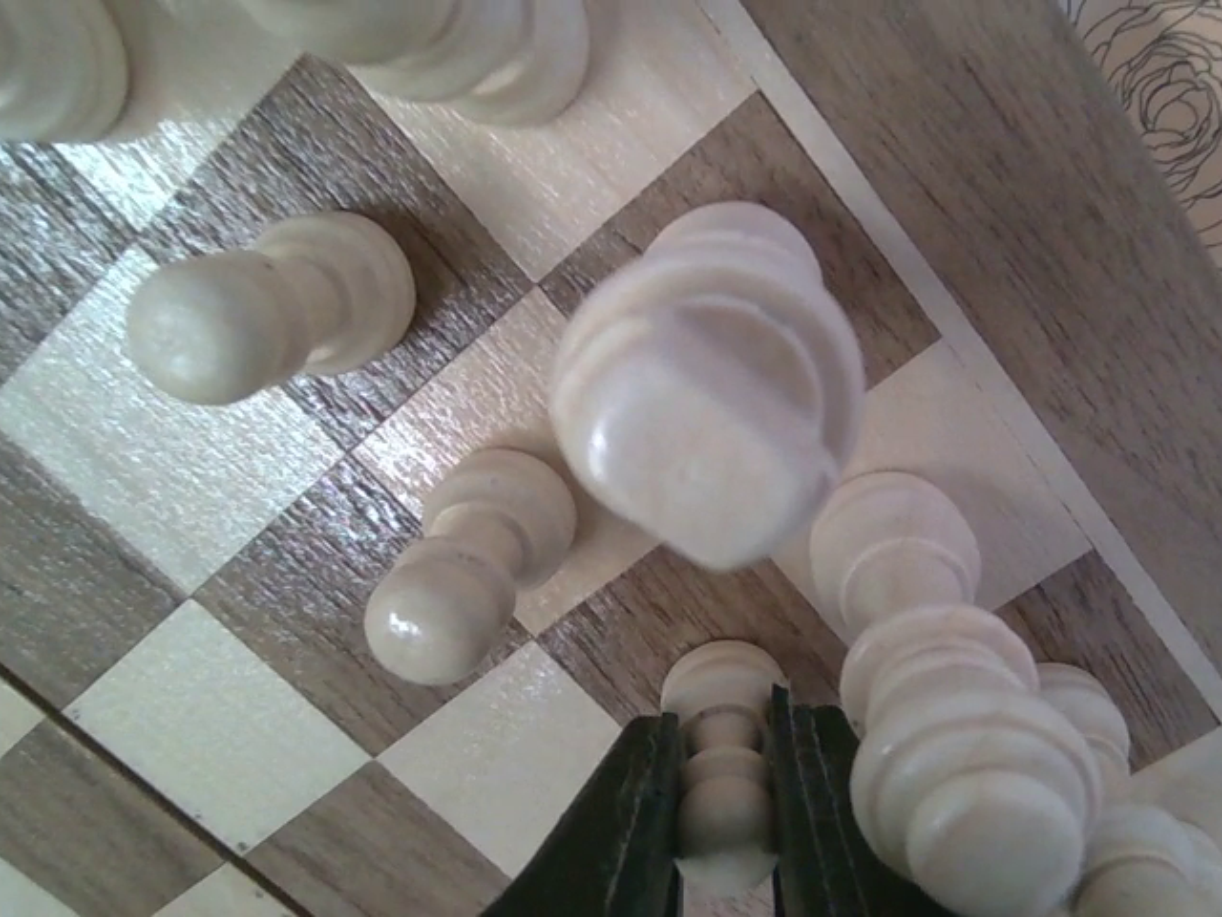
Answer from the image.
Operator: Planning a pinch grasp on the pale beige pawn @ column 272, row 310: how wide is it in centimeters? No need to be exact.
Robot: 1 cm
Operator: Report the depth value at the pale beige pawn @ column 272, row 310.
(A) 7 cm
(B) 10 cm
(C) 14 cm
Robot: A
